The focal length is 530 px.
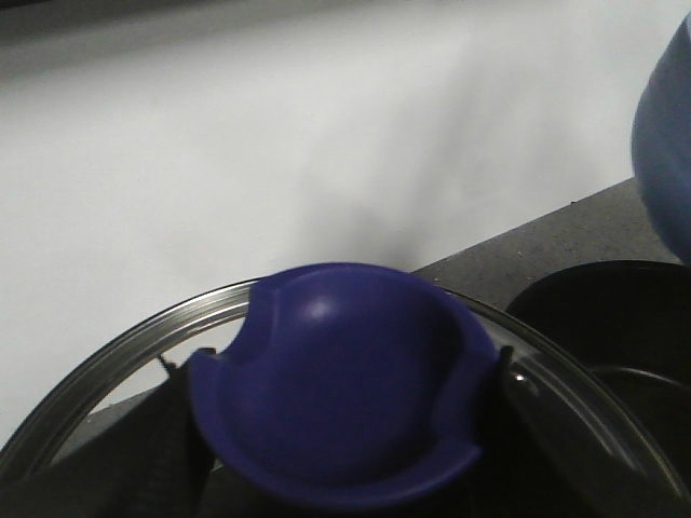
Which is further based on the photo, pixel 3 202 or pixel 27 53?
pixel 3 202

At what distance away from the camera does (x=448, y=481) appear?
0.287ft

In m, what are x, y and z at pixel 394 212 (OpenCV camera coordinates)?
(0.043, -0.023, 0.475)

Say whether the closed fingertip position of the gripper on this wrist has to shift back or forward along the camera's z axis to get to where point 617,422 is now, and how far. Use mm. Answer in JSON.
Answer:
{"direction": "forward", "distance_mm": 51}

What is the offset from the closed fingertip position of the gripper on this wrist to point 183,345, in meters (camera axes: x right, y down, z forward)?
(-0.054, 0.003, 0.062)

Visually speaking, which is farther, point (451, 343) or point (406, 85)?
point (406, 85)

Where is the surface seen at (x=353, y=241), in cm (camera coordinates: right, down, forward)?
(0.7, 0.3, 46.9)

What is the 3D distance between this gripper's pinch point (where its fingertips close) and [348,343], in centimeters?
1.0

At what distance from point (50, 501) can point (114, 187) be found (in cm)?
30.9

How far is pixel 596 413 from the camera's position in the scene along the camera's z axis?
6.69 inches

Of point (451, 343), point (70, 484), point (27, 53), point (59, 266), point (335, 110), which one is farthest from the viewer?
point (335, 110)

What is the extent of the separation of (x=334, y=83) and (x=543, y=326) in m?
0.218

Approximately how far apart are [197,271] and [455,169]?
0.244m

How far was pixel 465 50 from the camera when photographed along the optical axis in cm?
42.7

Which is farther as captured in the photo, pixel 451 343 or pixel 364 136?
pixel 364 136

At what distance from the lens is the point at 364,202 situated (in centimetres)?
45.2

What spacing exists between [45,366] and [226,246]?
15.1 cm

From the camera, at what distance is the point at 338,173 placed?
16.70 inches

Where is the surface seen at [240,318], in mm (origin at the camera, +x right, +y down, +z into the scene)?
(-38, 29, 189)

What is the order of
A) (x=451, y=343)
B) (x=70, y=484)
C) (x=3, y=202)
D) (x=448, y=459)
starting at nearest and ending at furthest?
(x=70, y=484)
(x=448, y=459)
(x=451, y=343)
(x=3, y=202)

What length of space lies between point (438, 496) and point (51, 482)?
0.058m

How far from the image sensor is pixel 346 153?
0.418 metres

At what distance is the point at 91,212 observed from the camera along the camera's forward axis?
34.4 centimetres

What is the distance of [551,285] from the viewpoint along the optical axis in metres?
0.320

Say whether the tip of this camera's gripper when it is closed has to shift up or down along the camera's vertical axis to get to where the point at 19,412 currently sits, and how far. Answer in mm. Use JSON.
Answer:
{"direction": "down", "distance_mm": 95}

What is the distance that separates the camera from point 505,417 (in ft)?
0.334
